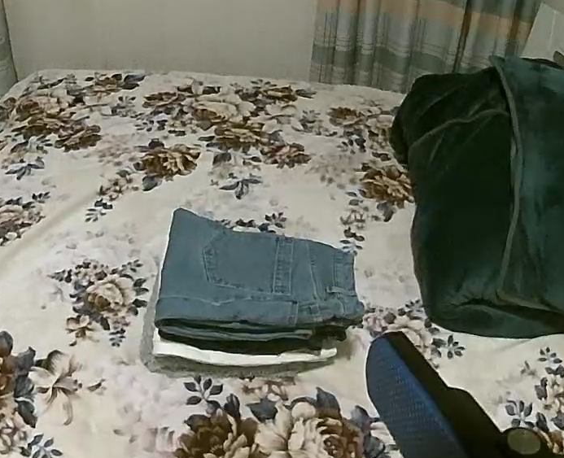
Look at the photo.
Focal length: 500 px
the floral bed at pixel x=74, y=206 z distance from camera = 1086 mm
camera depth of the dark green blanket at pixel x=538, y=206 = 913 mm
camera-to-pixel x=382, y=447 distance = 750 mm
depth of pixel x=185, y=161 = 1276 mm
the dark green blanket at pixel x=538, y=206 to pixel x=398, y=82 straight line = 1121 mm
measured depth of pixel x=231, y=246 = 818 mm
